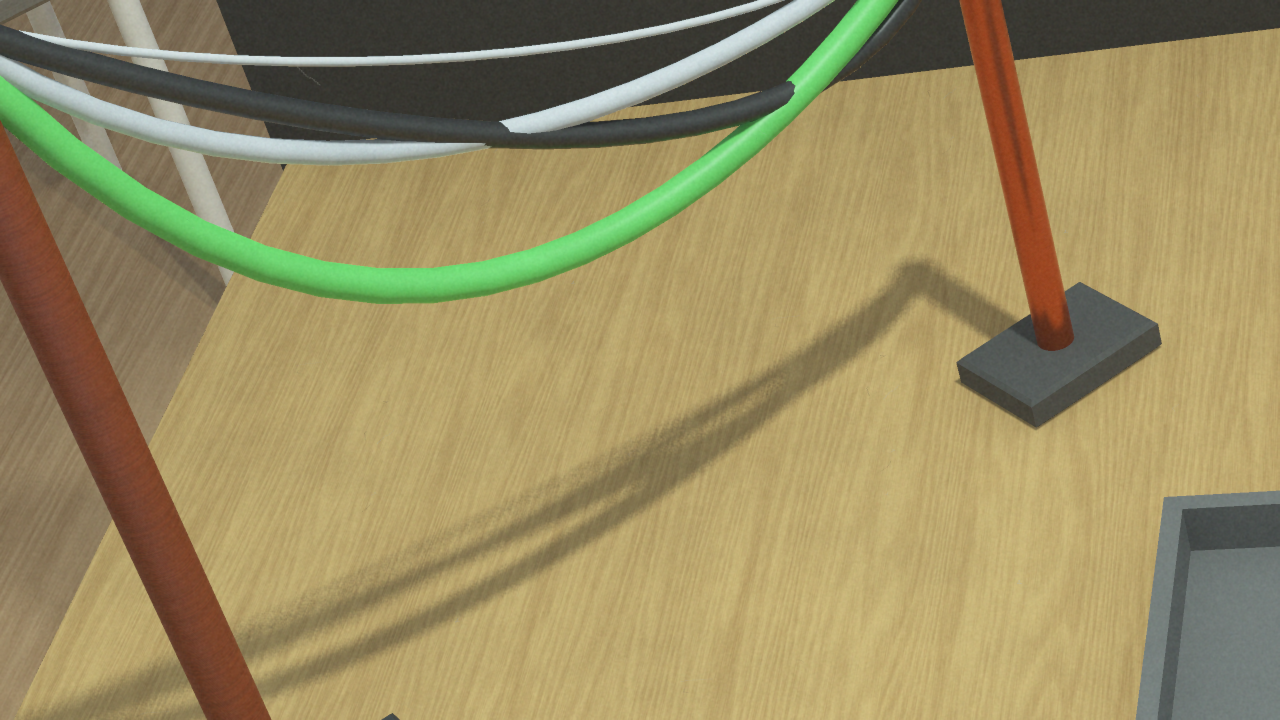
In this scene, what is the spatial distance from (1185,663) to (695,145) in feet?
1.59

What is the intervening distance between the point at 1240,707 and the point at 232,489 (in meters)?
0.50

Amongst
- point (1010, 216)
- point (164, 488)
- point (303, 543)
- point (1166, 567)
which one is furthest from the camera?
point (303, 543)

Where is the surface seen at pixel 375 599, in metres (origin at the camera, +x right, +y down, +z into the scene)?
(-0.113, 0.103, 1.280)

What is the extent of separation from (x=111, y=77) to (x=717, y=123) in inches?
9.84

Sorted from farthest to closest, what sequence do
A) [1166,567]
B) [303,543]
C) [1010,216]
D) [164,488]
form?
[303,543] > [1010,216] > [1166,567] > [164,488]

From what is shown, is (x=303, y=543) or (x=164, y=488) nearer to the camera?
(x=164, y=488)

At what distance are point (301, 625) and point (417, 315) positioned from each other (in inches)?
8.72

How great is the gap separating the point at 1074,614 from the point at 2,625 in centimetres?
175.6

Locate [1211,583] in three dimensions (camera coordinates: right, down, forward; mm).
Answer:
(220, 86, 1148)

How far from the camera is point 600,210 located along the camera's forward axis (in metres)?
1.48

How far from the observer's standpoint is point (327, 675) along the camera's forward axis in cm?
124.7

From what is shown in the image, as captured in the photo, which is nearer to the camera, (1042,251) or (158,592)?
(158,592)

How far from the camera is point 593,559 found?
1.26 metres

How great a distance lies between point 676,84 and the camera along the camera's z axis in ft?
3.64

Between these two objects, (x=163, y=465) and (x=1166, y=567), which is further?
(x=163, y=465)

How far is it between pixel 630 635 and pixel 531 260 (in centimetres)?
19.2

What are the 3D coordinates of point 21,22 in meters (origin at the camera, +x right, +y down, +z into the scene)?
(-0.778, -0.424, 3.751)

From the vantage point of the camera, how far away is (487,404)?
1375 mm

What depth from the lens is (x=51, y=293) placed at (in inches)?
38.97

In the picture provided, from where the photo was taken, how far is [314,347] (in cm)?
145.1

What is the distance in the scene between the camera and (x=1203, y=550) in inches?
45.84

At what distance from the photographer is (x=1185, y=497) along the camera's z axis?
3.801ft
